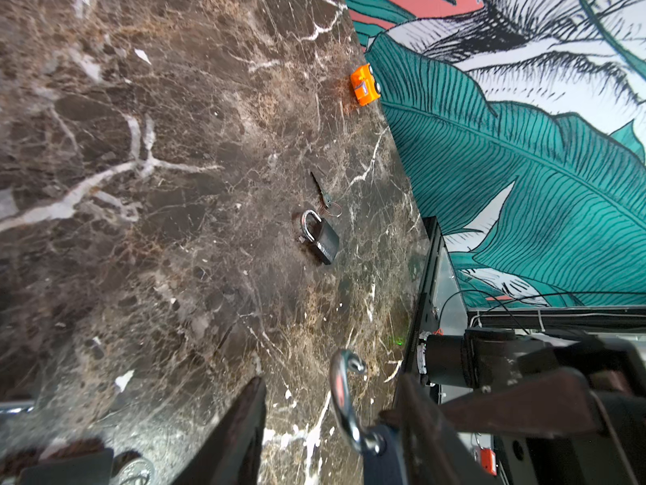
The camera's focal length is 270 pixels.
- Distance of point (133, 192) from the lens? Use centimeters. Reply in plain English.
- The estimated depth of point (133, 192) from the camera is 14.5 centimeters.
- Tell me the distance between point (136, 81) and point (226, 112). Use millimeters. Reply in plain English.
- The Euclidean distance from point (136, 81) to point (226, 112) measures 58 millimeters.
